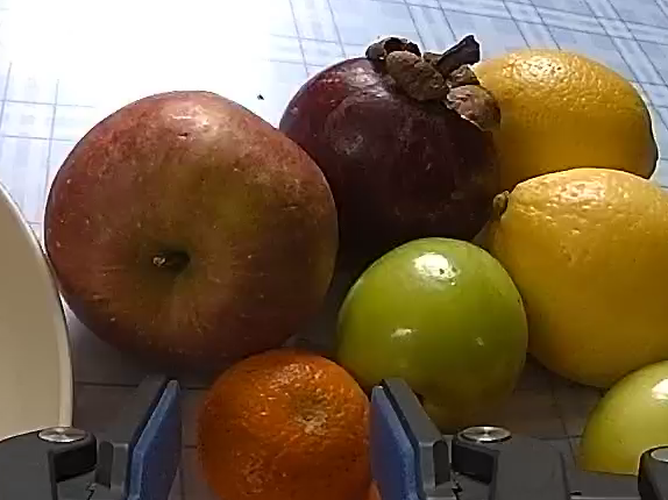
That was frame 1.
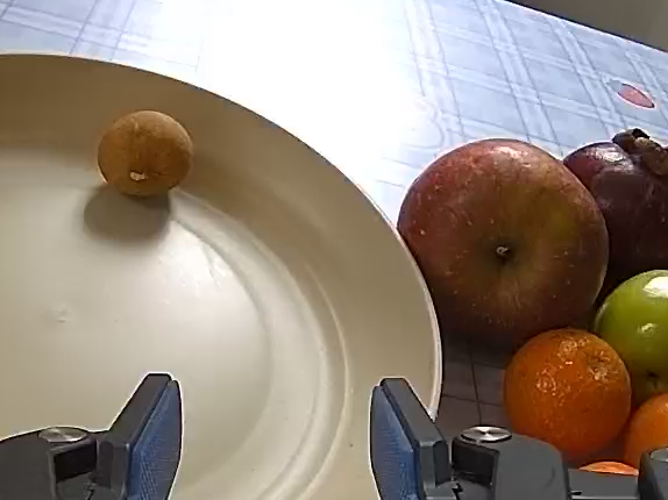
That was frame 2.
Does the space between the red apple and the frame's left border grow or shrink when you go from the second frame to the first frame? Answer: shrink
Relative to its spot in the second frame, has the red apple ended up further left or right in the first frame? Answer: left
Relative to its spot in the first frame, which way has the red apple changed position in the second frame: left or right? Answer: right
